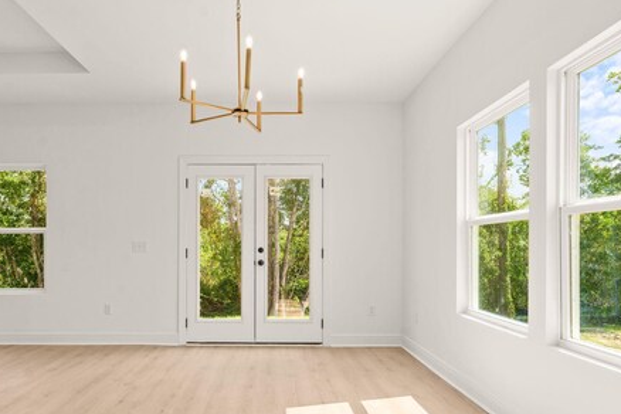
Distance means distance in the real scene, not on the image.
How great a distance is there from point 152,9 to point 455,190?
272cm

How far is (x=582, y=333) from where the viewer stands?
246 centimetres

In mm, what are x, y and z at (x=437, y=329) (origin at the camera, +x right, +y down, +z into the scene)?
(1133, 1117, 4139)

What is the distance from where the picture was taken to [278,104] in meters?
5.27

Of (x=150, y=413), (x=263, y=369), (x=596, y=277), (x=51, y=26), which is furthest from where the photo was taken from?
(x=263, y=369)

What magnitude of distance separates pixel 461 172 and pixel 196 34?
2.40 metres

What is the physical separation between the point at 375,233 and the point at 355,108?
1.45m

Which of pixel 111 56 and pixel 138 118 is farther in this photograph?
pixel 138 118

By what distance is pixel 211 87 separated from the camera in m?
4.72

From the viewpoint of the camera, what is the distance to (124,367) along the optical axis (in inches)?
154

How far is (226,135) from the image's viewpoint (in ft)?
17.0

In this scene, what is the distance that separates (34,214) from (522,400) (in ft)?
17.0

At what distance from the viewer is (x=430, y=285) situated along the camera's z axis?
440cm

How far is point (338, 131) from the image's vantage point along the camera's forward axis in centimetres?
530

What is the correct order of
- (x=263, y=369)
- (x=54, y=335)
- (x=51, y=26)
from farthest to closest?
(x=54, y=335), (x=263, y=369), (x=51, y=26)

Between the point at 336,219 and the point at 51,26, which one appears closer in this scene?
the point at 51,26

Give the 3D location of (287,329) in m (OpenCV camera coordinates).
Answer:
(-0.28, 1.41, 5.06)

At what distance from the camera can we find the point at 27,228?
496 cm

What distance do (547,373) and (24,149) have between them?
548cm

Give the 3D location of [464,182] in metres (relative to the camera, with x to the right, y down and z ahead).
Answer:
(1.25, -0.19, 3.89)

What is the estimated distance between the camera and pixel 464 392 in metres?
3.46

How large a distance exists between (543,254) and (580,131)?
2.21 ft

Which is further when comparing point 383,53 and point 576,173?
point 383,53
